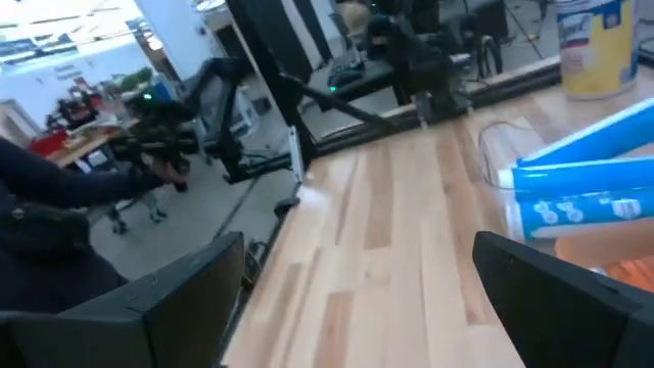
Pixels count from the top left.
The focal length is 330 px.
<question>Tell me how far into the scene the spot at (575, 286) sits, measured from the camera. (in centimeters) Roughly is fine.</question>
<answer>The depth is 7 centimeters.</answer>
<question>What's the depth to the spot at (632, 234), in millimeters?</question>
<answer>About 294 millimeters from the camera.</answer>
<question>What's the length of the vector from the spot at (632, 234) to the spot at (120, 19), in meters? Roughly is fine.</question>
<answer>roughly 5.95 meters</answer>
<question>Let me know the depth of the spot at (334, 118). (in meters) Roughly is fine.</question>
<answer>Maybe 1.07 meters.</answer>
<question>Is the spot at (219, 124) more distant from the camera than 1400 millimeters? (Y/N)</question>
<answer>N.</answer>
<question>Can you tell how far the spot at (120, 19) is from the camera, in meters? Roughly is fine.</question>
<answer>The spot at (120, 19) sits about 4.67 meters away.</answer>
